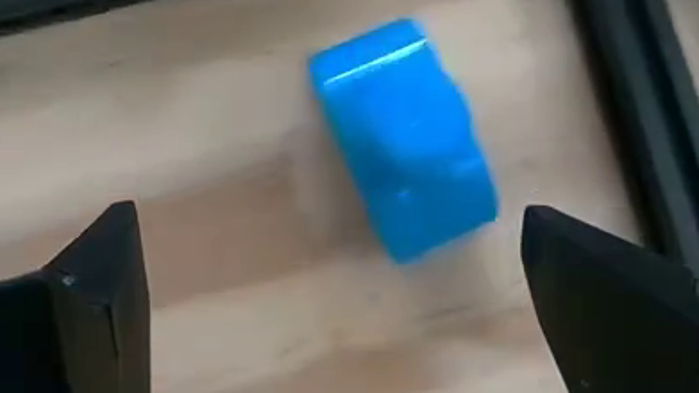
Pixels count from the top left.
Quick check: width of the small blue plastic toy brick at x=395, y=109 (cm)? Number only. 3
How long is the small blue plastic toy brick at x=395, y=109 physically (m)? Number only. 0.06
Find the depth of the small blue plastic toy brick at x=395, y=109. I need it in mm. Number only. 137
